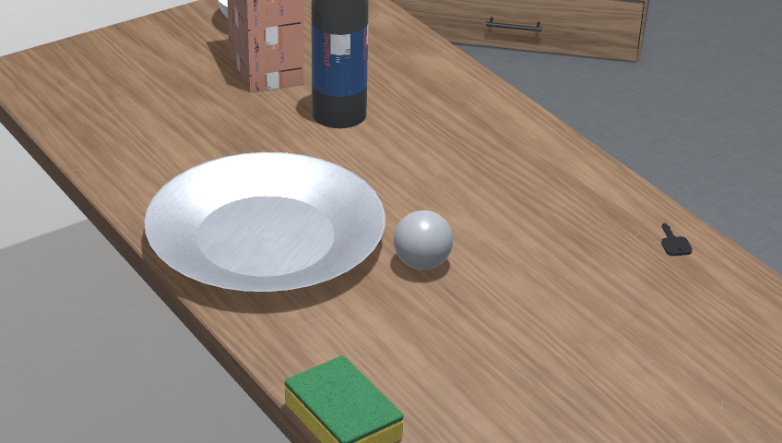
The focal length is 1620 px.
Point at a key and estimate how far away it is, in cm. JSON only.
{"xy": [675, 243], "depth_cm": 159.2}
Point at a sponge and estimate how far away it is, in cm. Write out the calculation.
Location: (342, 405)
Opposite edges: (316, 436), (370, 382)
Apparent size = √((370 − 316)² + (436 − 382)²) = 76 px
Actual size ≈ 6.6 cm
Depth = focal length × actual size ÷ apparent size = 1620 × 6.6 ÷ 76 = 140.7 cm
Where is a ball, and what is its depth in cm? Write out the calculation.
Location: (423, 240)
Opposite edges: (423, 210), (423, 269)
Apparent size = 269 − 210 = 59 px
Actual size ≈ 5.6 cm
Depth = focal length × actual size ÷ apparent size = 1620 × 5.6 ÷ 59 = 153.8 cm
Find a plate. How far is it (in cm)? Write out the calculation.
Location: (265, 221)
Opposite edges: (145, 221), (385, 221)
Apparent size = 385 − 145 = 240 px
Actual size ≈ 23.2 cm
Depth = focal length × actual size ÷ apparent size = 1620 × 23.2 ÷ 240 = 156.6 cm
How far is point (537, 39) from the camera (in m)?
3.784
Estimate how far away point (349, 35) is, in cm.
169.0
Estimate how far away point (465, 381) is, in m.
1.422
